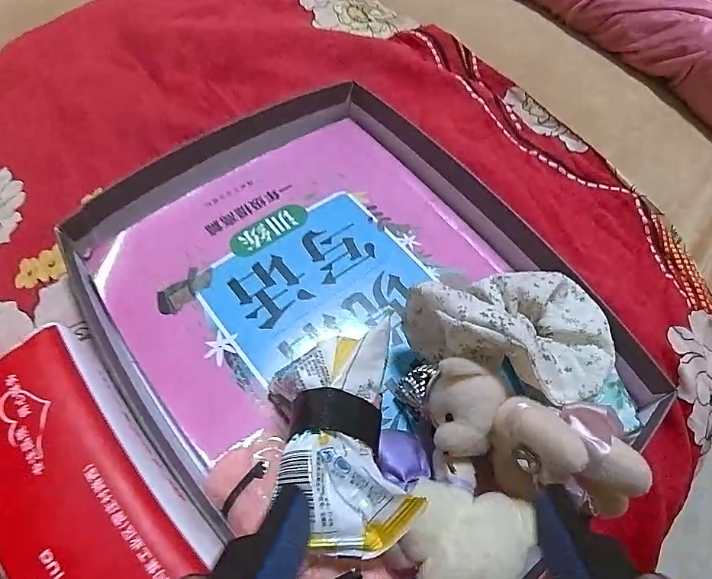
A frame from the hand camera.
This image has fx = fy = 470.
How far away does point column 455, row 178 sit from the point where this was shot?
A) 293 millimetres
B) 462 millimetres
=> A
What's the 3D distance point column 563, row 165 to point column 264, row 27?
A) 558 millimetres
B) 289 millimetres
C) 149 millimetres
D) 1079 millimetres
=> B
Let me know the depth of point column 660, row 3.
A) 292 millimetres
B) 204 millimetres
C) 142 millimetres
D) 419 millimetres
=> D
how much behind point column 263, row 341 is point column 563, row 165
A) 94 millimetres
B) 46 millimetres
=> A
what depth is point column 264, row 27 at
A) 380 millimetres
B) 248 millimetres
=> A
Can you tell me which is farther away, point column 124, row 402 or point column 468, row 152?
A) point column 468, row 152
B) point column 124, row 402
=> A
